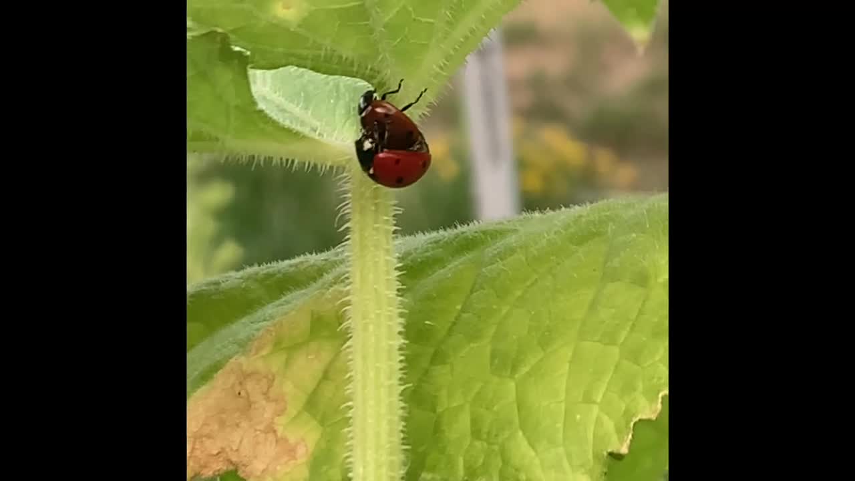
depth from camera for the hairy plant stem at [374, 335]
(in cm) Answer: 15.6
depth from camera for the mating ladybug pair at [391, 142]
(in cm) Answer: 16.4
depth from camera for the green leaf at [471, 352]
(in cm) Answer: 16.6
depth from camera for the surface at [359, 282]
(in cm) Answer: 15.7
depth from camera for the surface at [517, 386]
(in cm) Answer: 16.2
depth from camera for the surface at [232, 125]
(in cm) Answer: 15.5
